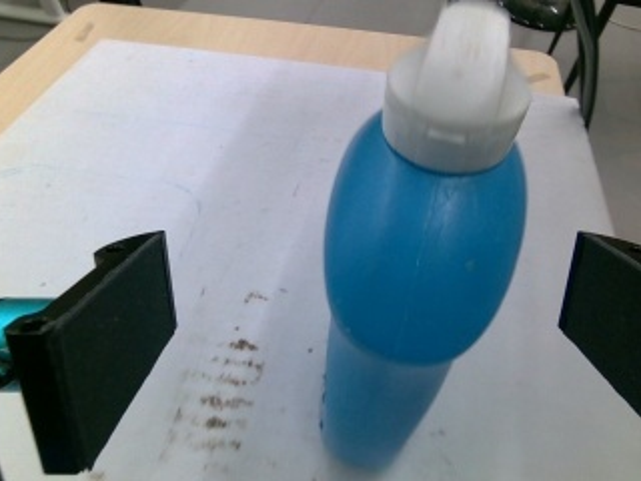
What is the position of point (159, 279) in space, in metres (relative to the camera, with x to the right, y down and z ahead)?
(-0.035, 0.008, 0.095)

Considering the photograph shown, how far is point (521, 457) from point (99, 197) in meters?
0.33

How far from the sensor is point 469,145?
3.53 inches

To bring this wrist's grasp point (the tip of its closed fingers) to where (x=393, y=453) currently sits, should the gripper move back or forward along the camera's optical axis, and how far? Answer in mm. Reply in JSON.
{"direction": "forward", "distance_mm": 79}

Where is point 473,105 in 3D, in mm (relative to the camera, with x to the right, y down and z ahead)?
(31, -27, 86)

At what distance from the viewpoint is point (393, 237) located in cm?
9.8

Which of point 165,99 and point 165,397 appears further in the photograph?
point 165,99

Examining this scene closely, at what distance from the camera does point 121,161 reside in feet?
1.16

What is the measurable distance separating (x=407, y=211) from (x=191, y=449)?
18.8cm

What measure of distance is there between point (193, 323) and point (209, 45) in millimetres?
362

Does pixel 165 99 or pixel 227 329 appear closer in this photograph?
pixel 227 329

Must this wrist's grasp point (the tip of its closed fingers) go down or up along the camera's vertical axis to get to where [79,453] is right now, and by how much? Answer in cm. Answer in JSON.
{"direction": "down", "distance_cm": 2.7}

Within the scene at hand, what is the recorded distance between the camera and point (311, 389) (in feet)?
0.79

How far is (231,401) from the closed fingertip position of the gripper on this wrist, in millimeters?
160

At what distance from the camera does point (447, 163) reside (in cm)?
9.4

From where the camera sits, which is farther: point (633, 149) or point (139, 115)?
point (633, 149)

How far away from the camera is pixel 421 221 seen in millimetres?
97

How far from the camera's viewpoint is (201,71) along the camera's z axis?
0.43m

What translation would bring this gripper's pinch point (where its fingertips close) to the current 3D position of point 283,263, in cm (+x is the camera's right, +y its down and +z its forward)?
(-3.7, 0.9, 18.0)

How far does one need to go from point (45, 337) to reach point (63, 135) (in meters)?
0.38

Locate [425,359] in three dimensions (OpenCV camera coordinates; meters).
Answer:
(0.026, 0.029, 0.106)

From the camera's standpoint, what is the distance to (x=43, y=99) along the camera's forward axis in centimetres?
40.6

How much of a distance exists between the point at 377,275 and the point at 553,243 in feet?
0.84

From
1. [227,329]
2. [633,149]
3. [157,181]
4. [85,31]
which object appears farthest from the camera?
[633,149]

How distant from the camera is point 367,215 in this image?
102 millimetres

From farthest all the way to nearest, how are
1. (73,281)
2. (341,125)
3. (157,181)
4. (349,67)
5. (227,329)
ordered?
(349,67), (341,125), (157,181), (73,281), (227,329)

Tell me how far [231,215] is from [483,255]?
244 mm
